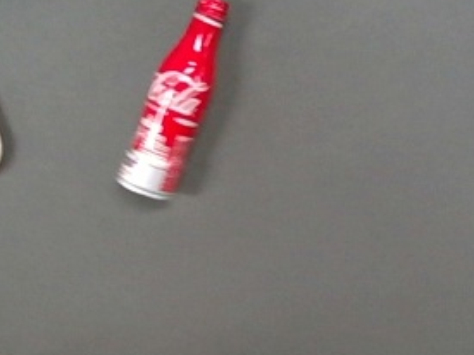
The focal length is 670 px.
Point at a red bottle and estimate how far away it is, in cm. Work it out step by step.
Position in the image: (180, 88)
Edges: (152, 85), (205, 105)
Size in pixels = √((205 - 152)² + (105 - 85)²) = 57 px
Physical size ≈ 4.9 cm
Distance = focal length · physical size / size in pixels = 670 · 4.9 / 57 = 57.6 cm
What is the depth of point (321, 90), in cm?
62.8
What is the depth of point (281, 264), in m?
0.663
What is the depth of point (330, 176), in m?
0.644
